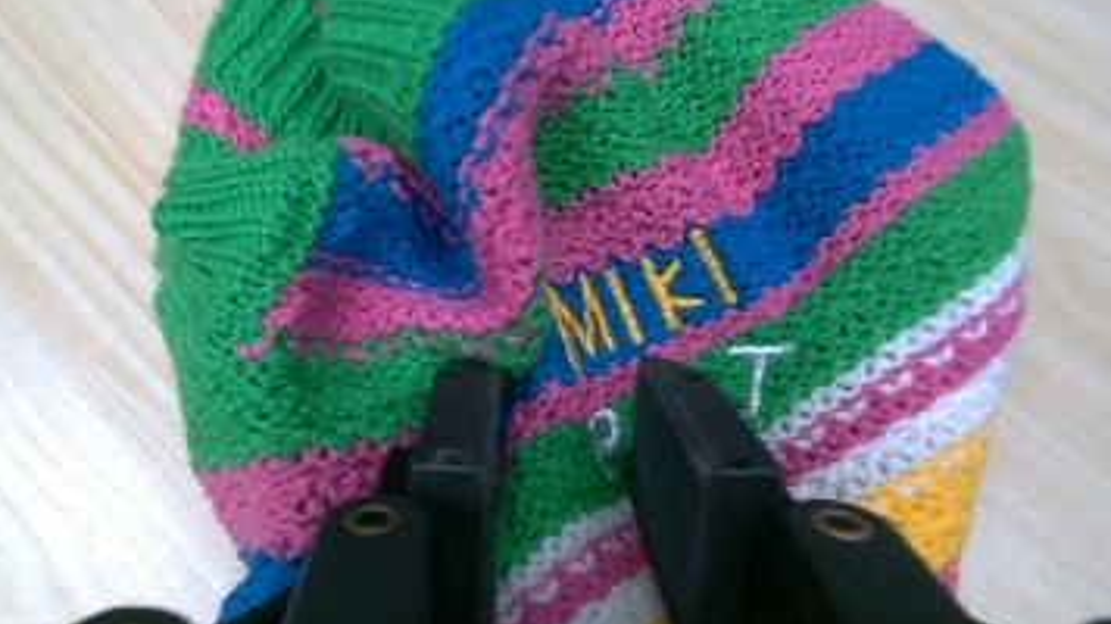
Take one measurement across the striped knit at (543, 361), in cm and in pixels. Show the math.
Actual size ≈ 11.0 cm
Endpoints: (176, 361), (1006, 361)
Apparent size = 1006 - 176 = 830 px
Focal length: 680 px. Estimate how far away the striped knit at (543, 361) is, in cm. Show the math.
Depth = focal length · actual size / apparent size = 680 · 11.0 / 830 = 9.0 cm
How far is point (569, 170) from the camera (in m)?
0.099
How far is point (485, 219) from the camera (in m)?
0.090
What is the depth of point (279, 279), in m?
0.089
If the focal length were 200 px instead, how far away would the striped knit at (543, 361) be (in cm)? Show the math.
Depth = focal length · actual size / apparent size = 200 · 11.0 / 830 = 2.7 cm
